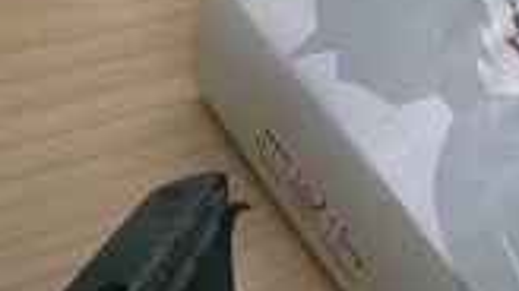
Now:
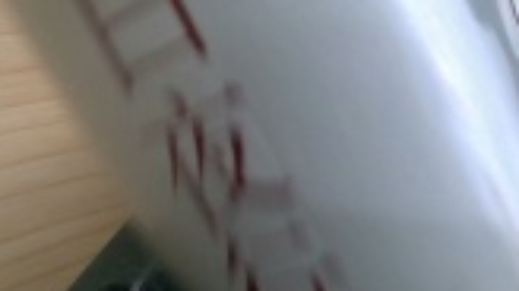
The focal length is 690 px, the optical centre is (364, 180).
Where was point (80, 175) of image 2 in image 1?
hidden
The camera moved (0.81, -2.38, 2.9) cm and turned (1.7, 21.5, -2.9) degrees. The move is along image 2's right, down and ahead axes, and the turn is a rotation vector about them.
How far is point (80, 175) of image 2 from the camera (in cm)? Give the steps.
Match in image 1: hidden, so can't triangulate
Estimated depth: about 17.4 cm
